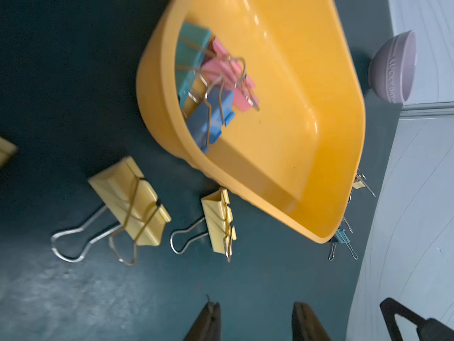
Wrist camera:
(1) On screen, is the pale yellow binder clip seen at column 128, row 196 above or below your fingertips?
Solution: above
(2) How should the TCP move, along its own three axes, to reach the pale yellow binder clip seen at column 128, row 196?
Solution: 7.7 centimetres left, then 2.6 centimetres up, then 5.4 centimetres forward
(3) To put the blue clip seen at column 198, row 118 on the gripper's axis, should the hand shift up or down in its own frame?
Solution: up
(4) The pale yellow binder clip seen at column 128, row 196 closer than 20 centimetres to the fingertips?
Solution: yes
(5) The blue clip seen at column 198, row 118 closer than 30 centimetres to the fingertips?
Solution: yes
